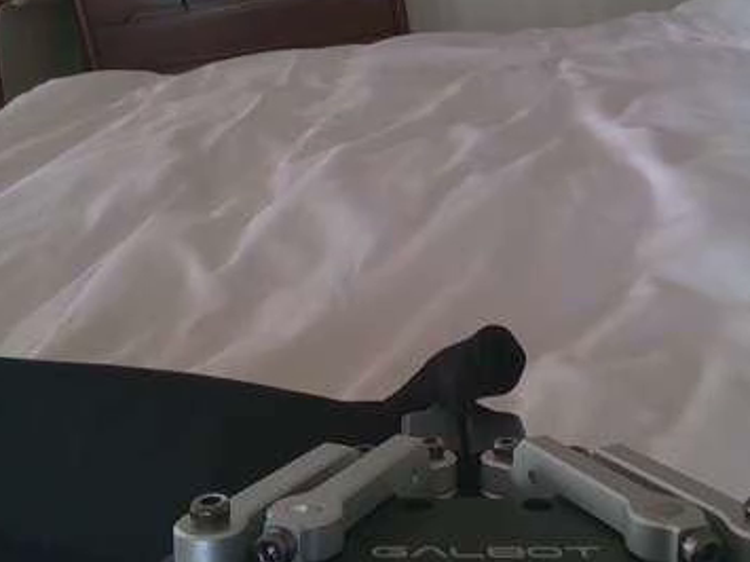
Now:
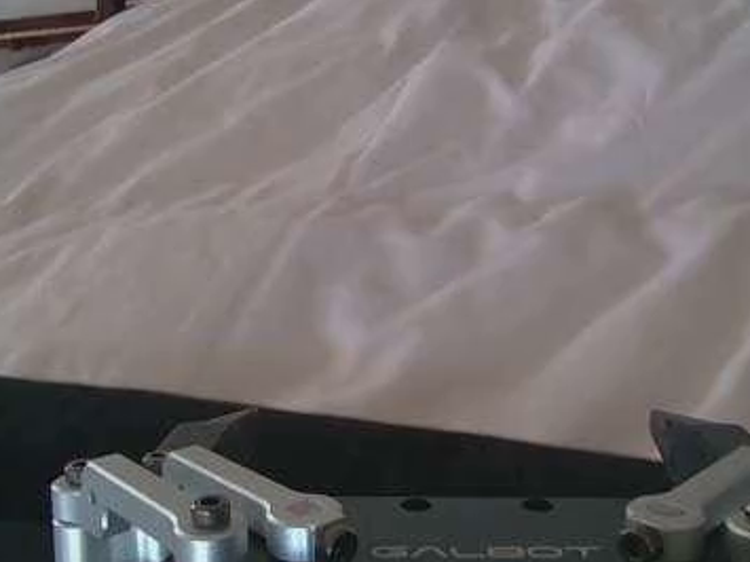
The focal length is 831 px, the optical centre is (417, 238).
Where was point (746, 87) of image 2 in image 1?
[461, 251]
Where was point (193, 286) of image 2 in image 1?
out of view
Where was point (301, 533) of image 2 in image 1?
moved
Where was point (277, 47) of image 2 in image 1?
out of view
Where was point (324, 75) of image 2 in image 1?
[5, 264]
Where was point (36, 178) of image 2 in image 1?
out of view
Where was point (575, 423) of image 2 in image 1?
out of view
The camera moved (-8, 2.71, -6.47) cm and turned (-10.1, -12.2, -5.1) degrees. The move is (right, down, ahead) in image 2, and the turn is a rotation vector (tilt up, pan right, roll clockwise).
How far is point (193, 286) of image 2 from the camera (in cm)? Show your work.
Match in image 1: out of view, so can't triangulate
Depth ≈ 40.4 cm
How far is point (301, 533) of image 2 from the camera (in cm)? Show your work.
Match in image 1: it moved, so can't triangulate
Depth ≈ 12.5 cm
